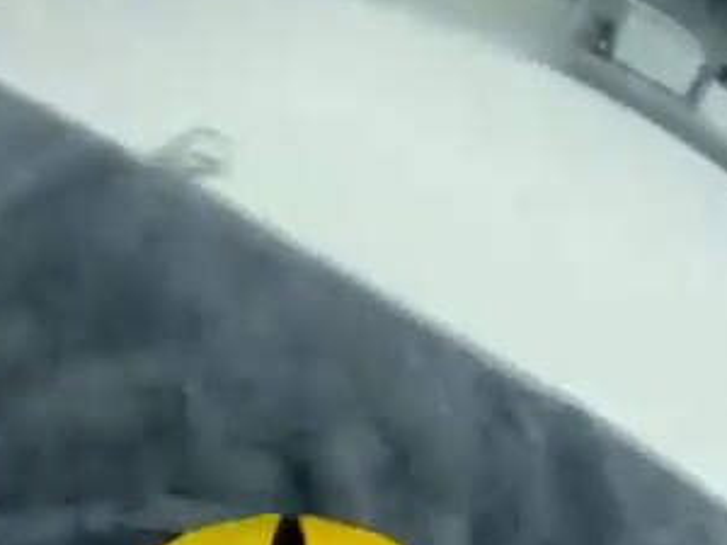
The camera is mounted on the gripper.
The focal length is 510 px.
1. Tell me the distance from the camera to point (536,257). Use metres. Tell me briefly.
Maybe 0.258m.
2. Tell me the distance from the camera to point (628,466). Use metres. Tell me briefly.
Maybe 0.164m.
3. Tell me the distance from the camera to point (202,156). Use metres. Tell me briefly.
Maybe 0.240m.
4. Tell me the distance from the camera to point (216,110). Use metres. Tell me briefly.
Maybe 0.289m.
